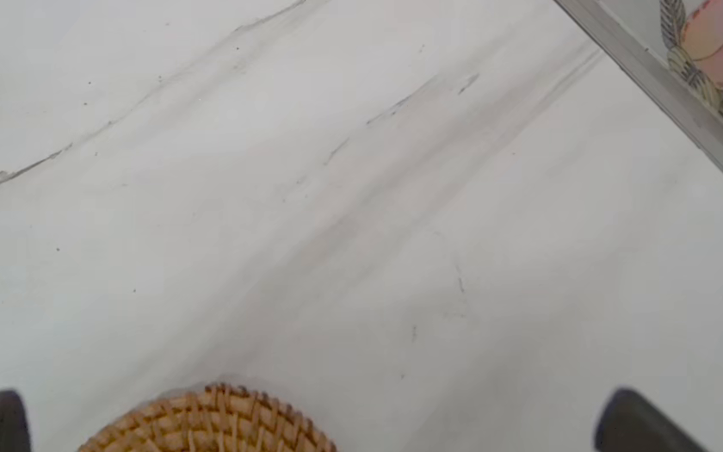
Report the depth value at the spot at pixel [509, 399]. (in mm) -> Close to 193 mm.
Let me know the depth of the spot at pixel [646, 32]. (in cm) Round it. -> Looks like 35 cm.
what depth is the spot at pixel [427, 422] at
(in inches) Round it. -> Around 7 in.
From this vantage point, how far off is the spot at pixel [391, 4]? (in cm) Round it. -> Estimated at 31 cm.
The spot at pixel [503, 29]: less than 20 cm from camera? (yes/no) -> No.
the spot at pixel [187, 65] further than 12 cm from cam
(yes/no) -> Yes.
